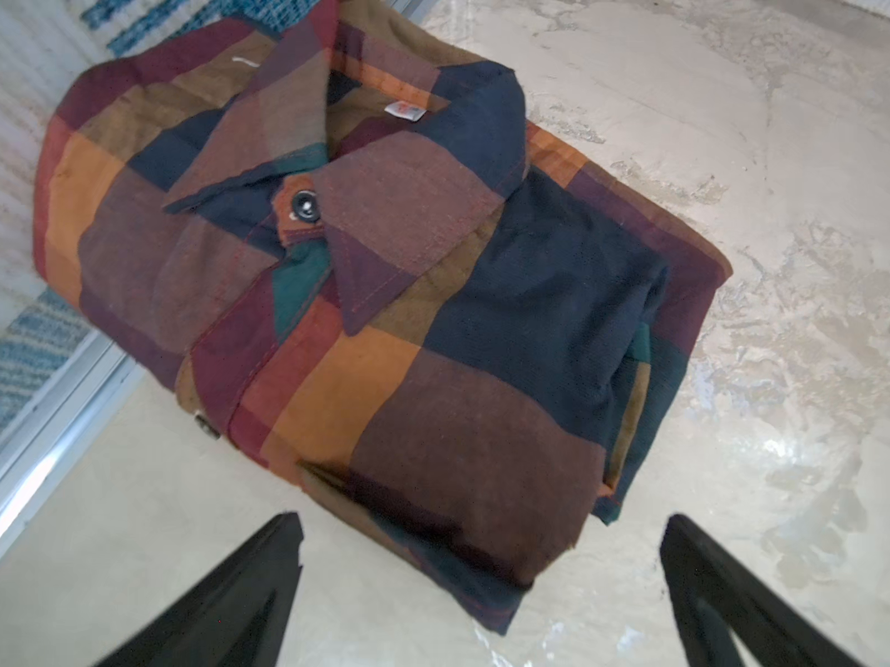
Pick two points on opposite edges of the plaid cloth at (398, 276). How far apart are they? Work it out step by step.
Real span ≈ 31.9 cm
Opposite edges: (103, 65), (646, 454)
Span in pixels = √((646 − 103)² + (454 − 65)²) = 668 px
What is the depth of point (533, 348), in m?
0.14
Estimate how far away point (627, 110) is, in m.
0.26
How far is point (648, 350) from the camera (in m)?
0.17
